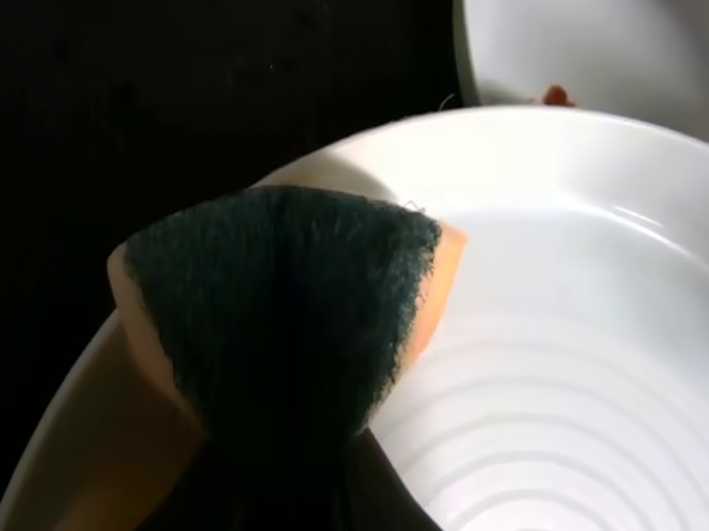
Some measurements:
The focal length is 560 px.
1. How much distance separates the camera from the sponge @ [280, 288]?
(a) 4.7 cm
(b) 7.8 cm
b
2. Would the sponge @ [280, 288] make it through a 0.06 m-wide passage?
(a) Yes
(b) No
a
